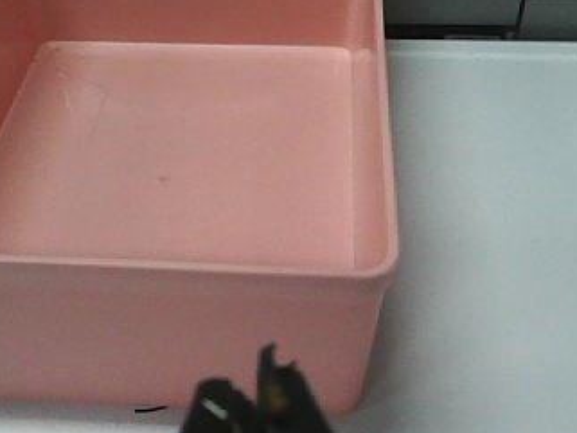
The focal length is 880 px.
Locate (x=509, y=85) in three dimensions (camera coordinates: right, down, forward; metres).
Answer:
(0.145, -0.086, 0.592)

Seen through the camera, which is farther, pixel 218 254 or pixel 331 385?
pixel 218 254

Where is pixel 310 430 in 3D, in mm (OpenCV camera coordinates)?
(2, 23, 96)

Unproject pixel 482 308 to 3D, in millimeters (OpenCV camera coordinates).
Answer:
(97, 46, 451)

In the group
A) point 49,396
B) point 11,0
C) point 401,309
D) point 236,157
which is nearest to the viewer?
point 49,396

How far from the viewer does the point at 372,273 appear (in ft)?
1.066

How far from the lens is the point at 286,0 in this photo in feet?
1.953

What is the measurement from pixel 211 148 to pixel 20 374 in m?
0.201

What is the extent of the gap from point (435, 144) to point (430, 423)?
0.657 feet

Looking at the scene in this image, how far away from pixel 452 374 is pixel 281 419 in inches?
13.20

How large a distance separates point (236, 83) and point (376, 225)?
244mm

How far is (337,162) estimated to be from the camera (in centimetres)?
52.8

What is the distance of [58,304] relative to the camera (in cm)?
34.5

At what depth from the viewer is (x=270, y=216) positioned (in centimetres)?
49.2

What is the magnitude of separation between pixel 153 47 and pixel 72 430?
310 millimetres

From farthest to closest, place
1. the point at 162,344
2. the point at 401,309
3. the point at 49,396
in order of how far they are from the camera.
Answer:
the point at 401,309, the point at 49,396, the point at 162,344

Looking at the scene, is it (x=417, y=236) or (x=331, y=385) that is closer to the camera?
(x=331, y=385)

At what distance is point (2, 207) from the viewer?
1.623ft

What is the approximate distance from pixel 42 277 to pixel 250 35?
32.5 centimetres

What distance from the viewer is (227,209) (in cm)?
49.6

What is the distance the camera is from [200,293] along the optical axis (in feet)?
1.104

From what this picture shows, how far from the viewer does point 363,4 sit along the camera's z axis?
0.528 meters
